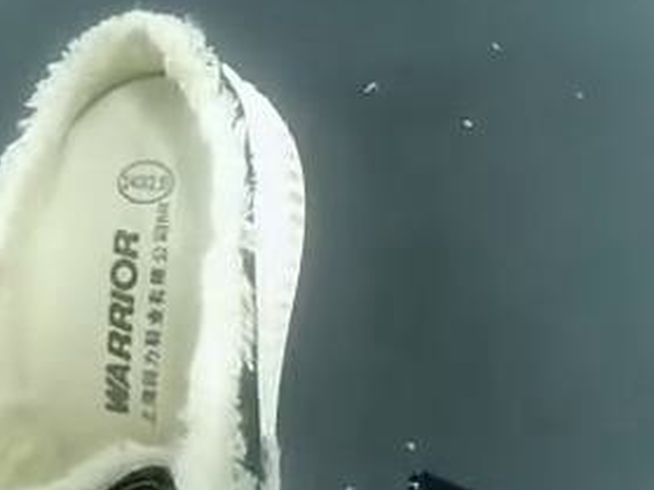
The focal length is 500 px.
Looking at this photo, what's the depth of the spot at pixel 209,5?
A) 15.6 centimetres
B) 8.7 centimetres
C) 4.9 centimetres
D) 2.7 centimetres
A
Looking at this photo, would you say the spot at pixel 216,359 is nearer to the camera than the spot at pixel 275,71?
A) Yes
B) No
A
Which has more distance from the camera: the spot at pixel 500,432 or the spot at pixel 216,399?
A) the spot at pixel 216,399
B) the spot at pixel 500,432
B
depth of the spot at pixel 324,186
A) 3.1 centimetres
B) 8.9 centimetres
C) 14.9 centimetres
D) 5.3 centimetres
C
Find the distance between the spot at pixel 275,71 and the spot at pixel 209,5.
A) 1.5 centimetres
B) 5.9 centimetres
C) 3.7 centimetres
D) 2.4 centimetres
C
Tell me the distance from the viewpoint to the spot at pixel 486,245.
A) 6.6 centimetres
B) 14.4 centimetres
B
